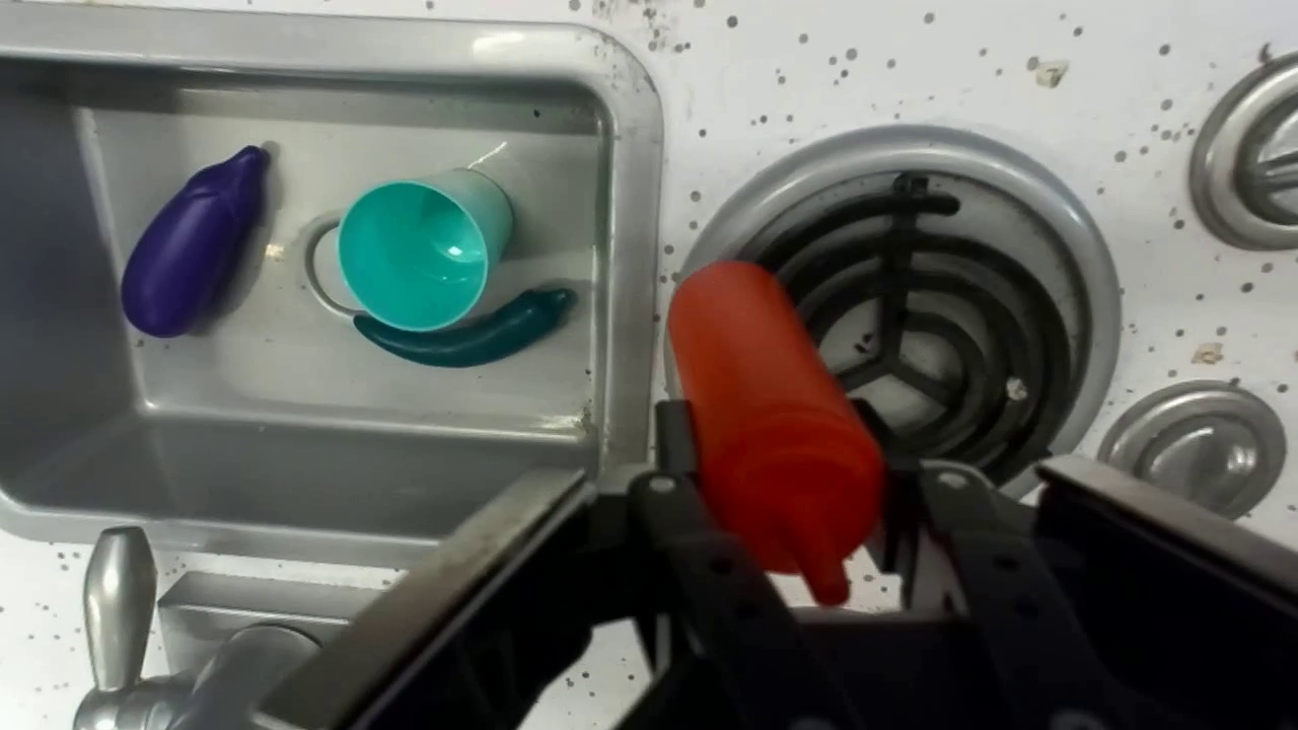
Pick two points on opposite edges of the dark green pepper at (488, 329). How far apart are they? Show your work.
Actual size ≈ 7.8 cm
Opposite edges: (379, 346), (564, 318)
Apparent size = √((564 - 379)² + (346 - 318)²) = 187 px
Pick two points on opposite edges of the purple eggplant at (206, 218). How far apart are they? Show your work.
Actual size ≈ 8.5 cm
Opposite edges: (147, 333), (244, 147)
Apparent size = √((244 - 147)² + (333 - 147)²) = 210 px
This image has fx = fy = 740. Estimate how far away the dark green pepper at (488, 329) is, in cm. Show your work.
Distance from the camera = focal length × actual size / apparent size = 740 × 7.8 / 187 = 30.9 cm
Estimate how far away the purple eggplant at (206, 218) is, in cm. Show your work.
Distance from the camera = focal length × actual size / apparent size = 740 × 8.5 / 210 = 30.0 cm
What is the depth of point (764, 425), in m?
0.136
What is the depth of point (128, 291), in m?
0.296
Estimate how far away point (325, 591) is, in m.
0.278
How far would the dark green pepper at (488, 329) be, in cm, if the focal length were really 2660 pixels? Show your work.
Distance from the camera = focal length × actual size / apparent size = 2660 × 7.8 / 187 = 111.0 cm
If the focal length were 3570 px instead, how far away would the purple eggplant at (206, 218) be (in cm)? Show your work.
Distance from the camera = focal length × actual size / apparent size = 3570 × 8.5 / 210 = 144.5 cm
